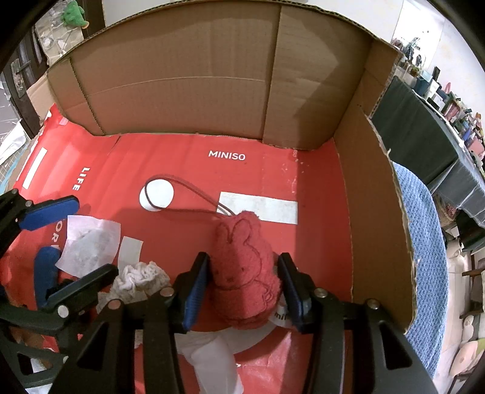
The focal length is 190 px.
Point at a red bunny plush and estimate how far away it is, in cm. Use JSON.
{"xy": [245, 289], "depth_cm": 9.1}
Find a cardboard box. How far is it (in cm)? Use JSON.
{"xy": [285, 74], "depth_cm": 11.0}
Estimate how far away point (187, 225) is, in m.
0.139
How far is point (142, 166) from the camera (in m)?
0.161
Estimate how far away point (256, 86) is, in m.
0.125
